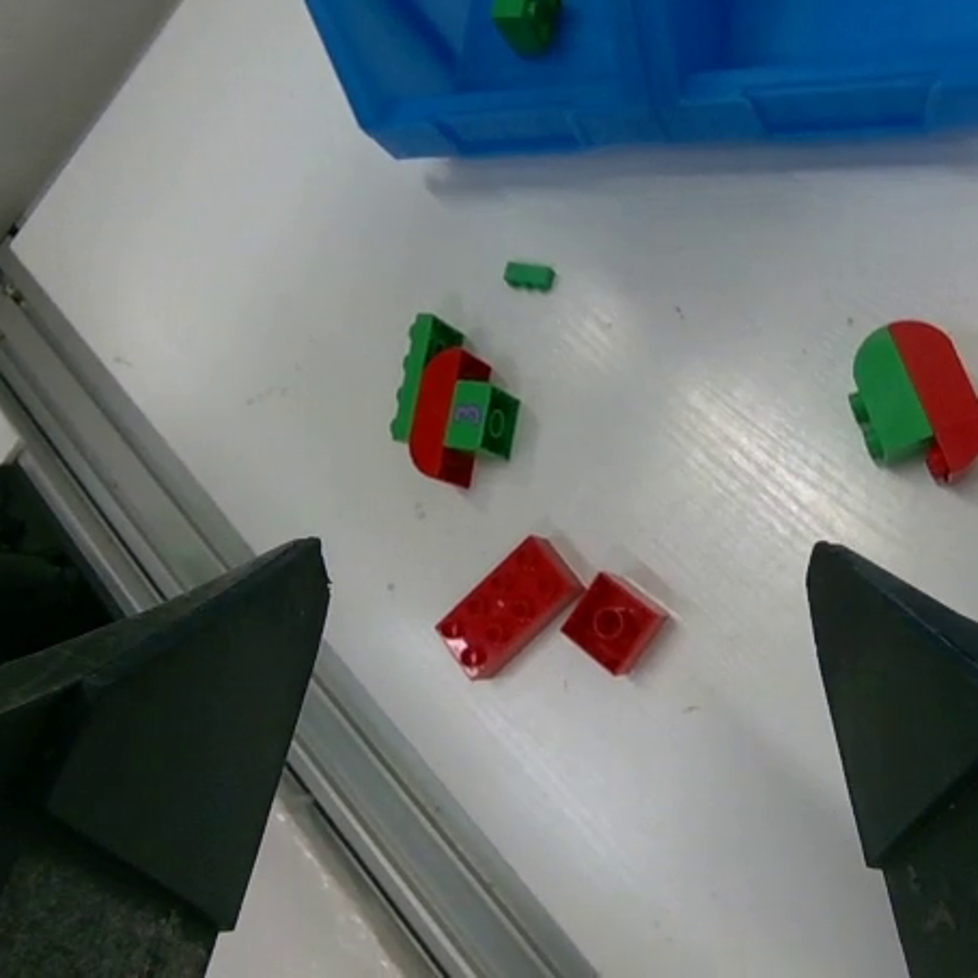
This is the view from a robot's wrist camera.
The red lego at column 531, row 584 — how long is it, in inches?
2.5

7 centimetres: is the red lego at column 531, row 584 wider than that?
no

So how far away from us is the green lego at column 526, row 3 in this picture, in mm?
419

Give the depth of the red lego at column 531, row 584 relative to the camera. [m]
0.375

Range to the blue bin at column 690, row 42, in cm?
35.6

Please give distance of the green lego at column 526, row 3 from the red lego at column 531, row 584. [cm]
28.6

